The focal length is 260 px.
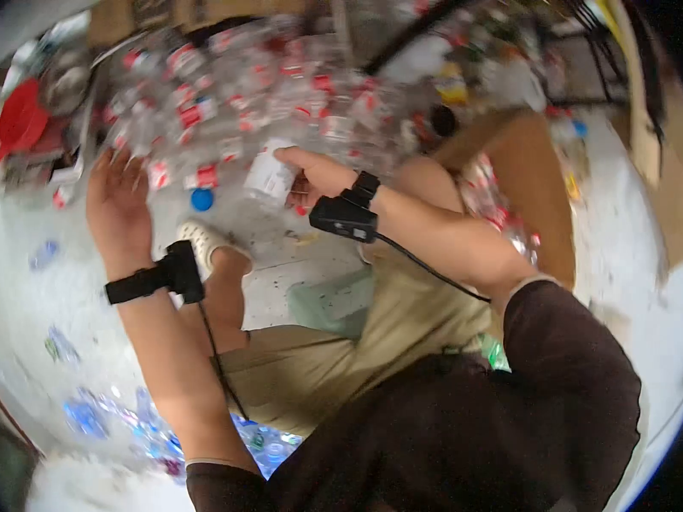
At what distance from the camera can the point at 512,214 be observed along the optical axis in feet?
2.385

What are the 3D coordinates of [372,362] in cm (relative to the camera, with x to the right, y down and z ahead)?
(4.9, 16.3, 37.9)

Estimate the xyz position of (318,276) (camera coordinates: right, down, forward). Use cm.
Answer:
(-7.0, 6.1, 79.5)

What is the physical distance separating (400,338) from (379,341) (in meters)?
0.033

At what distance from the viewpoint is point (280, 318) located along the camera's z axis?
78.6 cm

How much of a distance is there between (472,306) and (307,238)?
493mm

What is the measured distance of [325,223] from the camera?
0.894ft

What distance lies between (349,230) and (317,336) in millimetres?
270

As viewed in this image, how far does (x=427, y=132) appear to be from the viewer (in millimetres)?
662

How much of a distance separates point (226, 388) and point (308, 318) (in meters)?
0.540

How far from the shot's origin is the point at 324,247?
0.779m

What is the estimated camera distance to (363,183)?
29.5cm

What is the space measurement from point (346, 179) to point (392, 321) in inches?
8.76

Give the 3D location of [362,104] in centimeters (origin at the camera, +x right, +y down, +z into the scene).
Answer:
(5.7, -36.5, 55.9)

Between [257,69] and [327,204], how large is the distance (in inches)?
20.54

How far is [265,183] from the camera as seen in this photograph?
12.00 inches

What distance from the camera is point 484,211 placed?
703 millimetres

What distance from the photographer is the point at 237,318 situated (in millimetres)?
455
